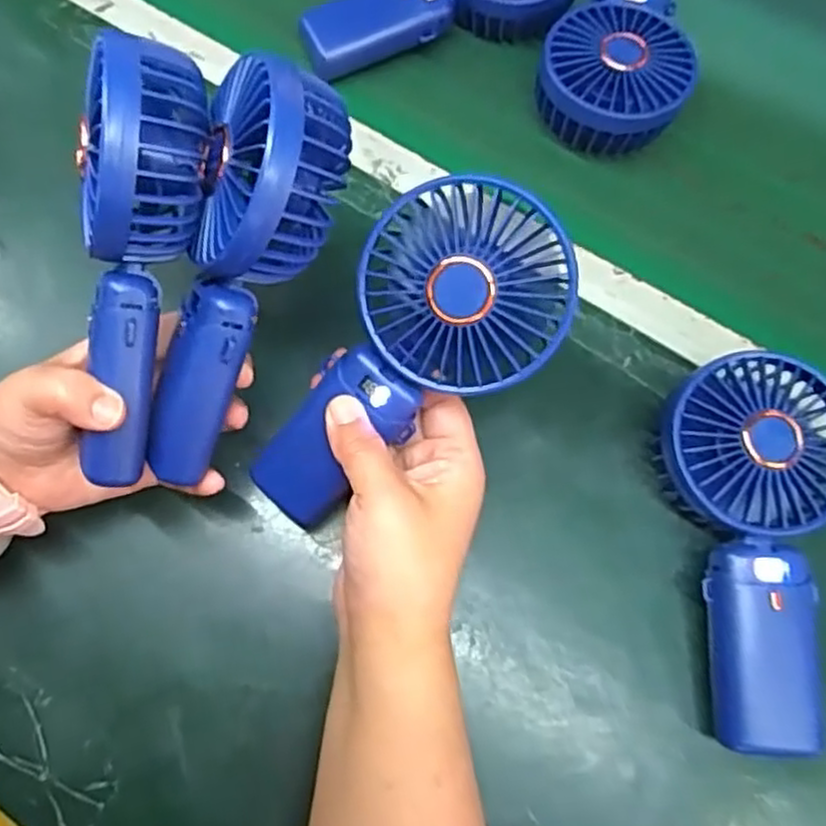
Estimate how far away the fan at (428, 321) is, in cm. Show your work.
Edges: (547, 208), (262, 493)
True size ≈ 18.0 cm
Size in the image = √((547 − 262)² + (493 − 208)²) = 403 px
Focal length ≈ 730 px
Distance = focal length × true size / size in the image = 730 × 18.0 / 403 = 32.6 cm
